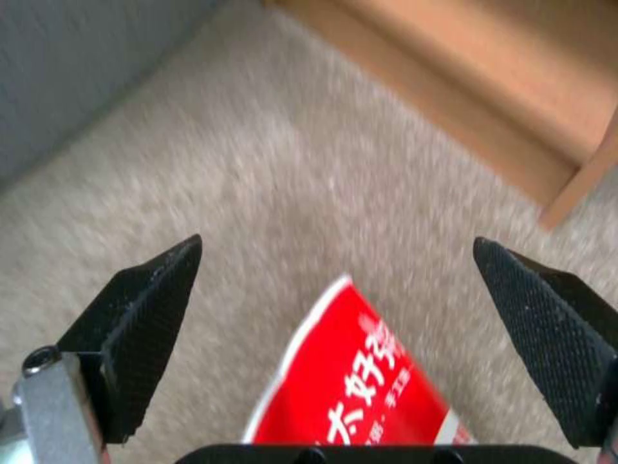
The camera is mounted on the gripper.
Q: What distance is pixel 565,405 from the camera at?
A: ~0.079 m
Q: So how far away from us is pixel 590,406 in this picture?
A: ~0.074 m
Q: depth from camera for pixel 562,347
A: ~0.081 m
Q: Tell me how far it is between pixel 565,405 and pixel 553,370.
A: ~0.007 m
